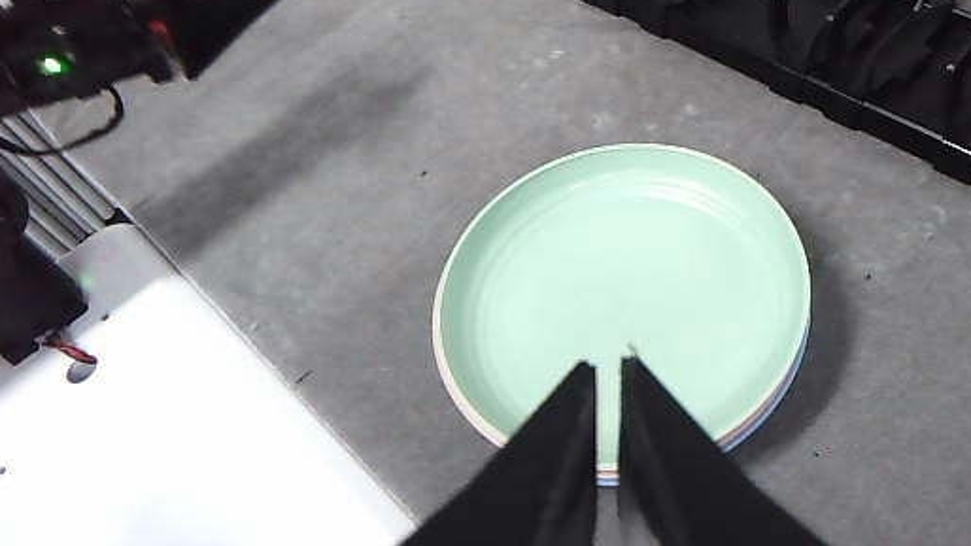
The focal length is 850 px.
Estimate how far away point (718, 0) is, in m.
0.628
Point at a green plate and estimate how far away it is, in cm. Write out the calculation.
Pixel: (650, 252)
Endpoints: (438, 364), (803, 254)
Size in the image = sqrt((803 - 438)^2 + (364 - 254)^2) = 381 px
Actual size ≈ 20.1 cm
Depth = focal length * actual size / size in the image = 850 * 20.1 / 381 = 44.8 cm
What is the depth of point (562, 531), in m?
0.086
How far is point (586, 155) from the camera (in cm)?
51.5
